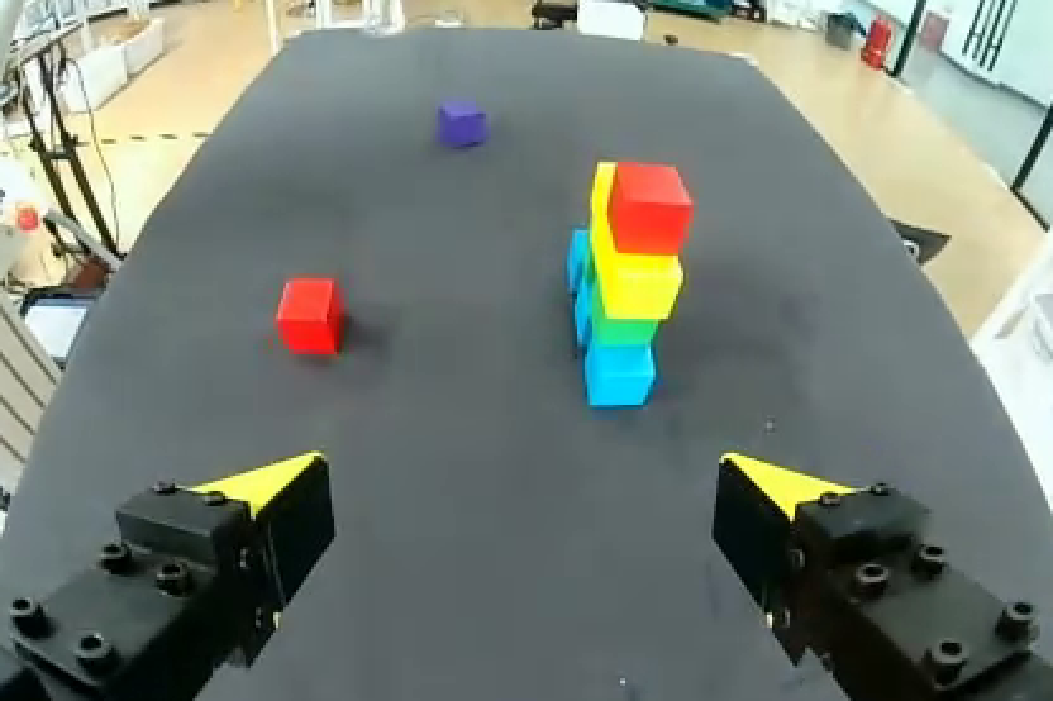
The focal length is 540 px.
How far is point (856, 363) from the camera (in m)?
0.323
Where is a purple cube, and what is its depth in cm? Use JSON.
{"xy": [461, 122], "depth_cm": 44.4}
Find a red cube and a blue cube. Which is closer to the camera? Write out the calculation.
Red cube: at (654, 206), depth ≈ 22.4 cm
Blue cube: at (618, 375), depth ≈ 26.9 cm
Compare the depths: 22.4 < 26.9
Answer: red cube
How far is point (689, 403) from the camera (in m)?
0.291
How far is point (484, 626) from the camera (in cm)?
19.3
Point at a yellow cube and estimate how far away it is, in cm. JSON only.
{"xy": [641, 287], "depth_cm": 23.9}
